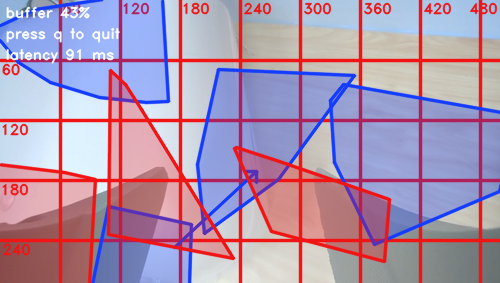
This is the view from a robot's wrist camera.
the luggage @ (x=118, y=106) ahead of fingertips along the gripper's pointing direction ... 11.8 cm
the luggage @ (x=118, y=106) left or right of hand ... Left
